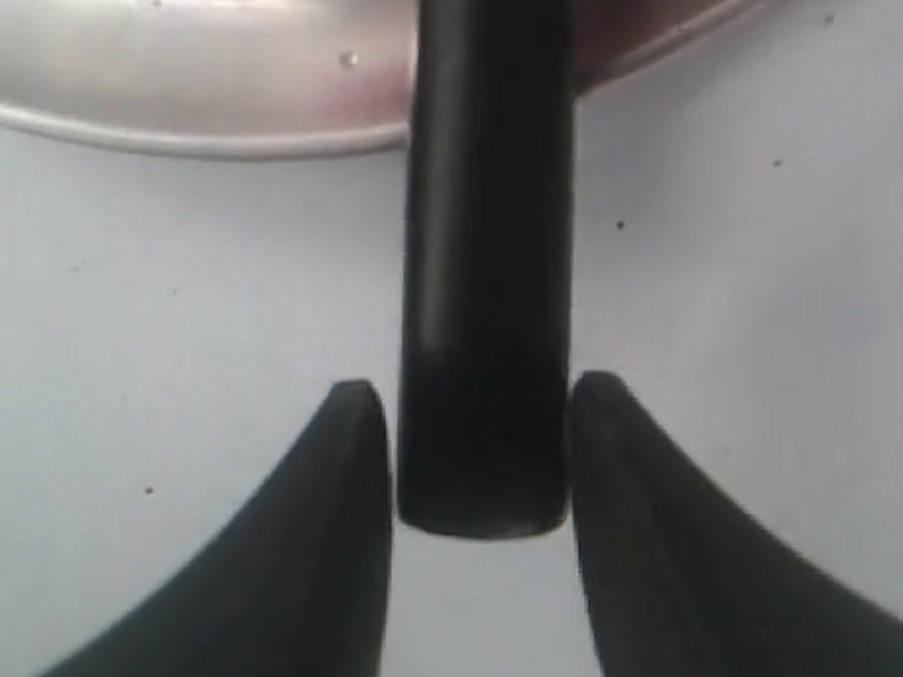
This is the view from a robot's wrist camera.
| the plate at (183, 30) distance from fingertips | 0.08 meters |
